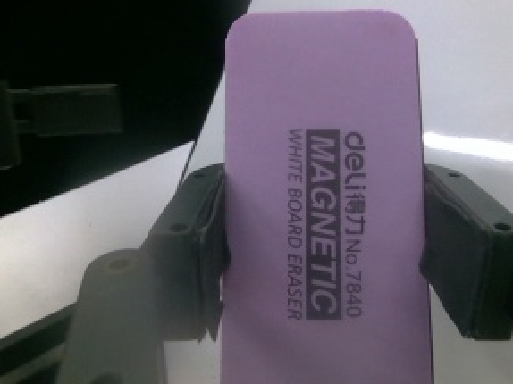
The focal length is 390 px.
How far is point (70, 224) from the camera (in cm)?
36.9
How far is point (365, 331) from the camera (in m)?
0.082
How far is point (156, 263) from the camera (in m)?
0.066
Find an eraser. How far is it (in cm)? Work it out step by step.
Position in the image: (324, 318)
Endpoints: (227, 197), (422, 197)
Span in pixels = 422 - 227 = 195 px
Real span: about 4.2 cm
Distance from the camera = focal length * real span / span in pixels = 390 * 4.2 / 195 = 8.4 cm
